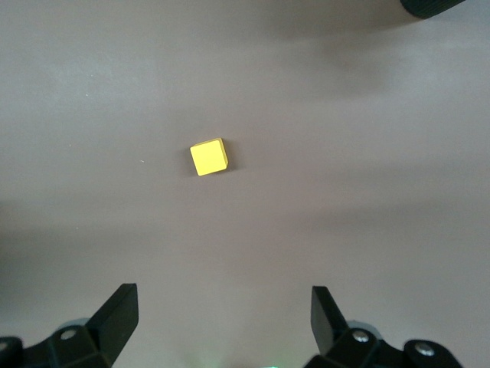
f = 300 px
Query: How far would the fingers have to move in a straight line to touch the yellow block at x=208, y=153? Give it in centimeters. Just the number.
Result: 33.9
